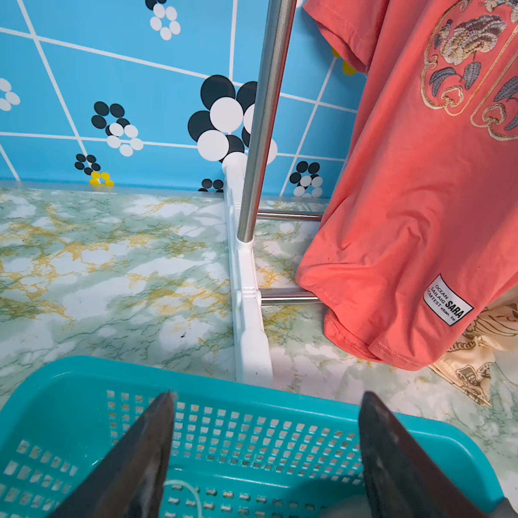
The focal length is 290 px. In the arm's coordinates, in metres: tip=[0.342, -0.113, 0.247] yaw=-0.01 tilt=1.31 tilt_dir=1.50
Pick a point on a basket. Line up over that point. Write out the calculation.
Basket: pixel (83, 386)
Spot straight below the gripper: (201, 516)
Error right in the image ≈ -0.103 m
Error up in the image ≈ 0.054 m
Image right, in the arm's axes = (cos(yaw), sin(yaw)) = (cos(-0.01), sin(-0.01)) = (1.000, -0.010)
Image up, in the arm's axes = (-sin(yaw), cos(yaw)) = (0.010, 1.000)
Move = error right · image right + error up · image up = -0.103 · (1.000, -0.010) + 0.054 · (0.010, 1.000) = (-0.102, 0.055) m
Target = tip + move = (0.342, -0.113) + (-0.102, 0.055) = (0.240, -0.058) m
Length of the move = √((-0.102)² + 0.055²) = 0.116 m
Lined up before moving (within 0.02 m)? 0.116 ≥ 0.02, so no
